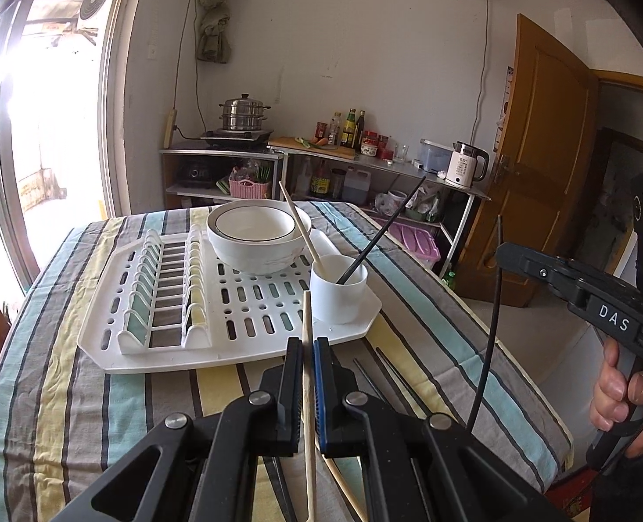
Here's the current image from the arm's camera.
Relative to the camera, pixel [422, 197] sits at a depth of 158 cm.
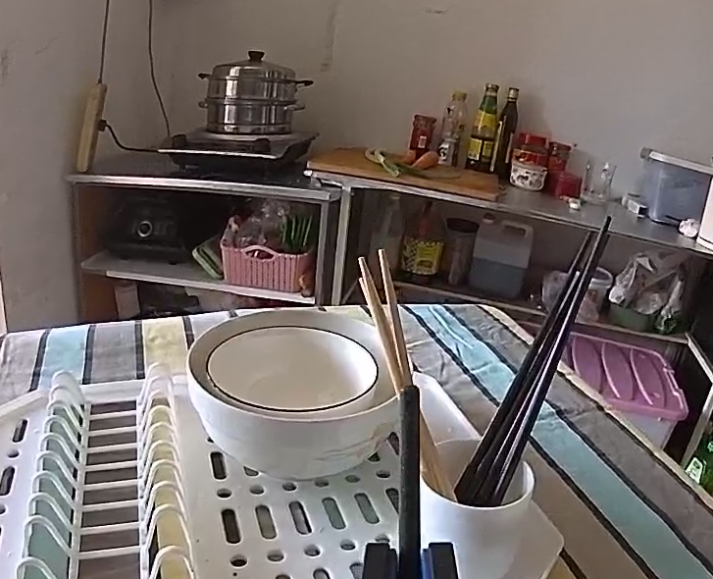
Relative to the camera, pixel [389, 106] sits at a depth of 175 cm.
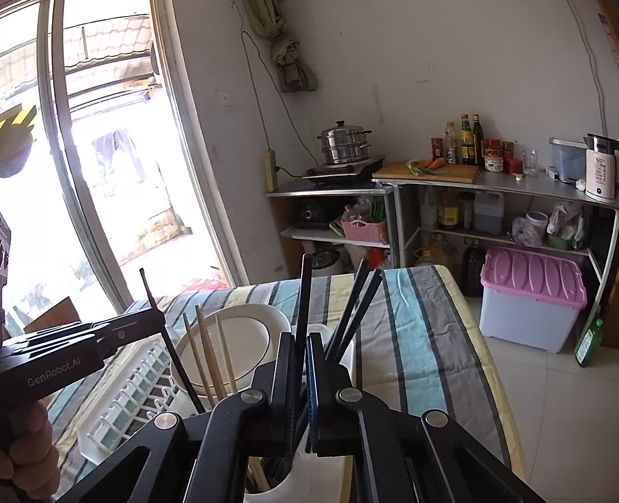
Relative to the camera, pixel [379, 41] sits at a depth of 119 cm.
